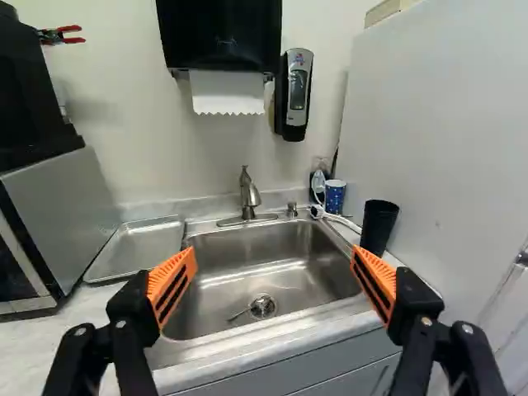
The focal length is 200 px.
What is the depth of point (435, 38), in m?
0.443
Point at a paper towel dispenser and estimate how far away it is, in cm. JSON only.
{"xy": [219, 34], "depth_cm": 46.5}
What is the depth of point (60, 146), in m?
0.494
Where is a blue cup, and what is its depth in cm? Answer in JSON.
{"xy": [334, 197], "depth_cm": 82.6}
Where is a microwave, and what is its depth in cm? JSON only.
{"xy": [62, 218], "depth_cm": 44.1}
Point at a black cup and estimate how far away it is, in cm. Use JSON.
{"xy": [379, 227], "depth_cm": 56.8}
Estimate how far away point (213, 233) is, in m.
0.766
